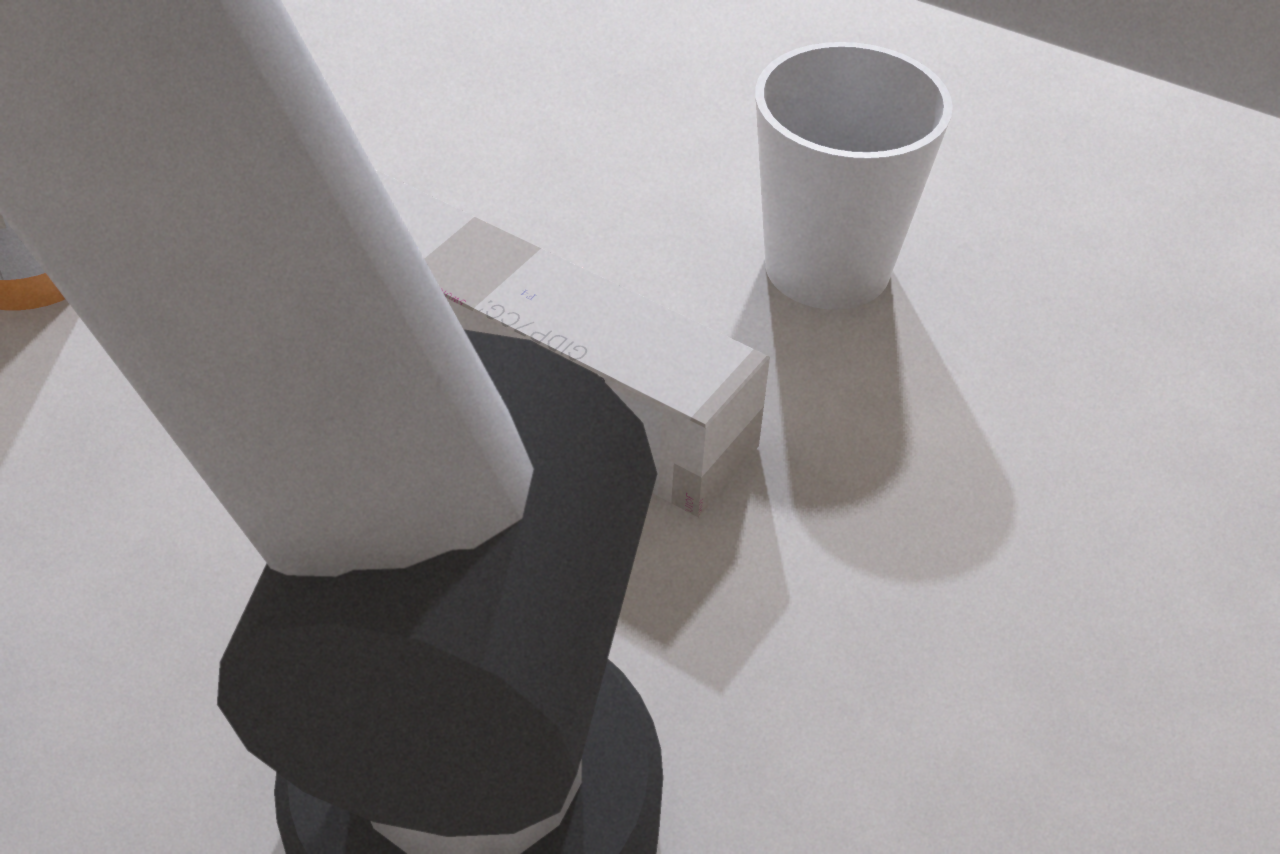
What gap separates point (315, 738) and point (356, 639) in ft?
0.140

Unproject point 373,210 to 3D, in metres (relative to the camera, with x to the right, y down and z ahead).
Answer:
(-0.048, -0.039, 0.282)

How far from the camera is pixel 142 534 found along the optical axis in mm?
504

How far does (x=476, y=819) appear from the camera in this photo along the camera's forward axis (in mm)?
343

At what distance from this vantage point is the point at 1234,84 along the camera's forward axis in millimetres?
205

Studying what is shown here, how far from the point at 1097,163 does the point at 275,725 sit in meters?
0.454

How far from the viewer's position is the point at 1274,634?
49.0 cm

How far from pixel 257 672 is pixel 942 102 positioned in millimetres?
336

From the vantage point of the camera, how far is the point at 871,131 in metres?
0.585

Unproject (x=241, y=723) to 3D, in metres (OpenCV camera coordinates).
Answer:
(-0.085, 0.064, 0.334)

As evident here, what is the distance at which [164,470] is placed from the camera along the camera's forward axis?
1.716 ft

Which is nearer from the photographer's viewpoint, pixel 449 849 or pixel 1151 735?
pixel 449 849

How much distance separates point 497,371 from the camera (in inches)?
13.62

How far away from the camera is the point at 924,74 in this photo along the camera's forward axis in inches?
21.96

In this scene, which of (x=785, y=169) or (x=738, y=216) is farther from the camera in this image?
(x=738, y=216)

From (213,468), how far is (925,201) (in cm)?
40.4

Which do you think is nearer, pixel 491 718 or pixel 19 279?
pixel 491 718
